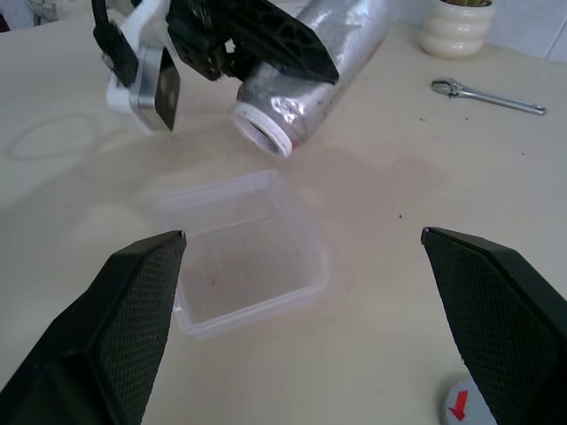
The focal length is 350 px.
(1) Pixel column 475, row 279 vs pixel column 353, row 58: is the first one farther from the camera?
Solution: no
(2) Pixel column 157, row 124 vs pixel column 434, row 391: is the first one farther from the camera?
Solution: yes
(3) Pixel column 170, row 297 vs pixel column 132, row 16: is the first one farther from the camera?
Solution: no
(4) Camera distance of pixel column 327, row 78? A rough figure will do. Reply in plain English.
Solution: Looks like 217 millimetres.
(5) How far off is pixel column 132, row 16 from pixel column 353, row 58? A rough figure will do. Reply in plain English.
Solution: Around 143 millimetres.
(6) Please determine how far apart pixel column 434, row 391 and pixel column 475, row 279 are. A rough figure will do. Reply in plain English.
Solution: Just about 147 millimetres.
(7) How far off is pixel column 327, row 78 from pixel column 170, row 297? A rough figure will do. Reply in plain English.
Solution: It's about 177 millimetres.
